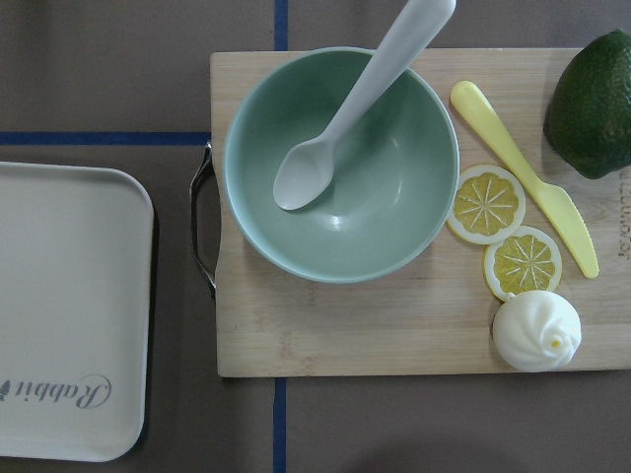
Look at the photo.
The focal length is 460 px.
Question: The glossy green bowl at (x=394, y=198) — depth in millimeters? Tell me briefly.
Answer: About 301 mm.

Question: How much is the distance from the wooden cutting board at (x=394, y=334) to the yellow plastic knife at (x=527, y=187) in millimeters? Tell me briefly.
Answer: Estimated: 145 mm.

Question: How far does the yellow plastic knife at (x=527, y=187) lie from the point of view of this shot in millimeters? Tell me briefly.
Answer: That's 332 mm.

Question: Tell me the distance between the camera and the pale spoon at (x=366, y=88). I need it in millimeters. Tell me briefly.
Answer: It's about 259 mm away.

Question: Tell me how far into the scene the point at (x=169, y=282) sits, measured from the camera. I need it in millimeters. Tell me briefly.
Answer: It's about 350 mm away.

